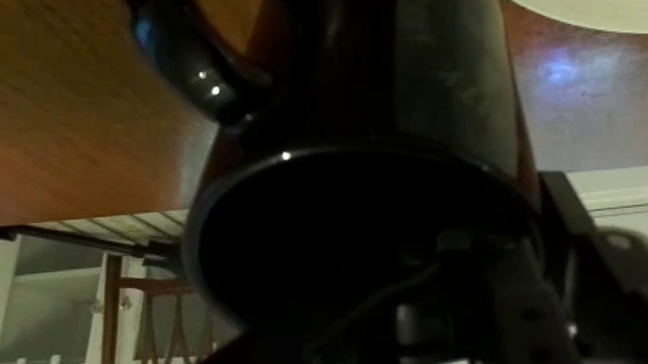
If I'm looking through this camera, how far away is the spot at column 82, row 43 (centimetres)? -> 35.4
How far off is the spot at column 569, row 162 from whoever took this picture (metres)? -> 0.493
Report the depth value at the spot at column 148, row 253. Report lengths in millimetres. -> 1614
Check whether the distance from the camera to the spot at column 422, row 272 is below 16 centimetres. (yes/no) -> Yes.
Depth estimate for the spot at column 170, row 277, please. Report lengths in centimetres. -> 184.2
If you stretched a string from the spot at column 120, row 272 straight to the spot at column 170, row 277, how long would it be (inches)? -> 6.3
